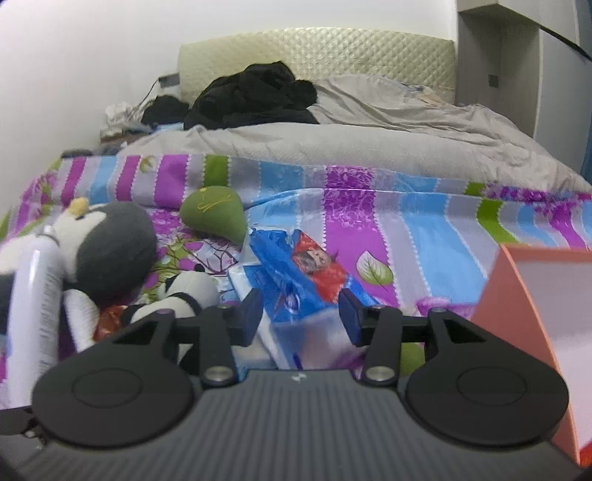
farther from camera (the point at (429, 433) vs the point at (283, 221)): the point at (283, 221)
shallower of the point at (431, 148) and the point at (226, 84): the point at (431, 148)
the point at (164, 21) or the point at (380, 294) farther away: the point at (164, 21)
